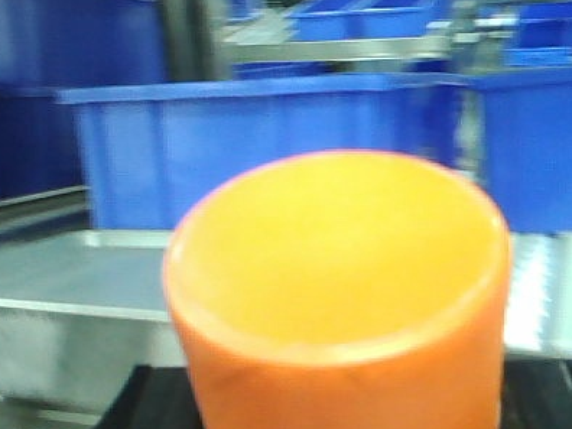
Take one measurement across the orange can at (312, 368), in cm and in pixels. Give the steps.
Physical size: about 3.9 cm
Endpoints: (188, 368), (501, 368)
Size in pixels = 501 - 188 = 313 px
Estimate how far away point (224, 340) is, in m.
0.078
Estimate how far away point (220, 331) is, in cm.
7.9
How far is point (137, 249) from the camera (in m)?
0.693
